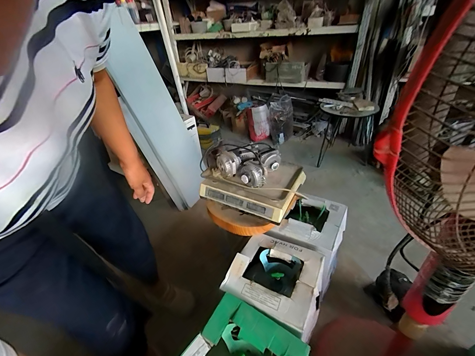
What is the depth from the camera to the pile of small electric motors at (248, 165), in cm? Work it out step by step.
Edges: (216, 164), (280, 164)
Actual span across the view ≈ 23.8 cm
Apparent span = 280 - 216 = 64 px
Focal length ≈ 230 px
Depth = focal length · actual span / apparent span = 230 · 23.8 / 64 = 85.5 cm
